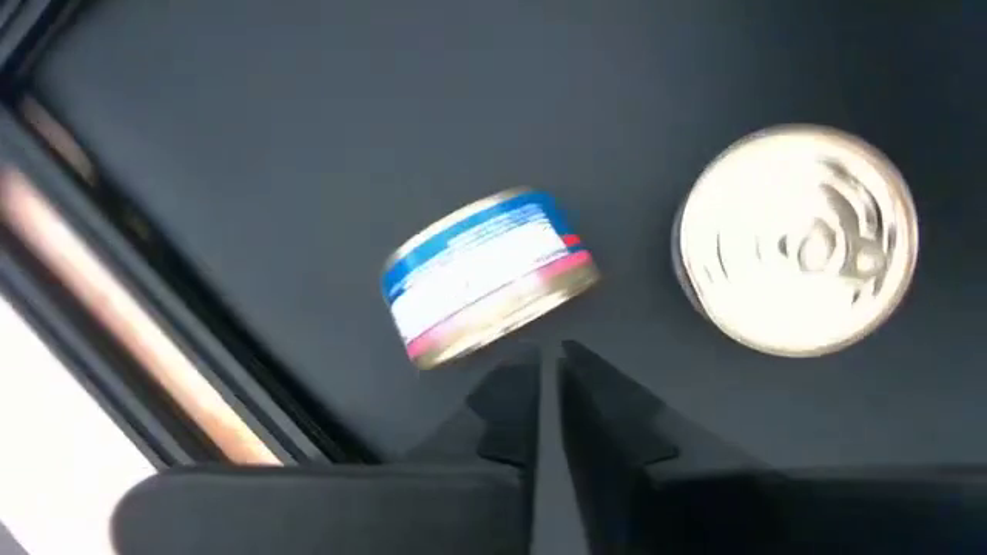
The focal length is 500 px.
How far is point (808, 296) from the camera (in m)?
0.193
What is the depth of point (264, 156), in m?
0.264
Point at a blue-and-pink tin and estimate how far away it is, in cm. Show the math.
Location: (488, 278)
Opposite edges: (393, 318), (568, 227)
Size in the image = √((568 - 393)² + (318 - 227)²) = 197 px
Physical size ≈ 7.4 cm
Distance = focal length · physical size / size in the image = 500 · 7.4 / 197 = 18.8 cm
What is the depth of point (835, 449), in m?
0.231
